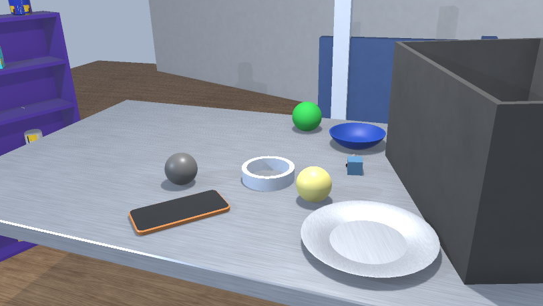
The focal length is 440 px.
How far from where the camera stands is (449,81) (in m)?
0.554

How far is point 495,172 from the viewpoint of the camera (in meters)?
0.468

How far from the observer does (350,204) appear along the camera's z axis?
0.673 meters

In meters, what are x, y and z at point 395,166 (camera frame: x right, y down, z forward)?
(0.224, 0.025, 0.806)

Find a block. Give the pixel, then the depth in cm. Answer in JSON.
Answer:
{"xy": [354, 166], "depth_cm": 78.8}

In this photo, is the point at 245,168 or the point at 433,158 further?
the point at 245,168

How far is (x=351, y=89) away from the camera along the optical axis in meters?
2.340

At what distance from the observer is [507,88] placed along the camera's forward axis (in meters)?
0.814

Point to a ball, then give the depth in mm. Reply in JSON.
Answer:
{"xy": [181, 168], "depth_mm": 739}

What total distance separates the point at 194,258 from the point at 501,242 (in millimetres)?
369

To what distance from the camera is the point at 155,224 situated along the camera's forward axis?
64.2 centimetres

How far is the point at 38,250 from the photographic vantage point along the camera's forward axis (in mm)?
2098

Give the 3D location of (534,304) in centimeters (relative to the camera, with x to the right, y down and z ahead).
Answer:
(28.9, 16.6, 49.4)

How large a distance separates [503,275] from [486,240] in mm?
57

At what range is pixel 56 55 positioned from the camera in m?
2.066

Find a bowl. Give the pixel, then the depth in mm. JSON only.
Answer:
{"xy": [357, 135], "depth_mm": 955}

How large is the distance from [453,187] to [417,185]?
0.133m

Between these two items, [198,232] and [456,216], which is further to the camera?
[198,232]

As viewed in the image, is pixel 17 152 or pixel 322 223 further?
pixel 17 152

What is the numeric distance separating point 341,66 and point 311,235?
1.803 m
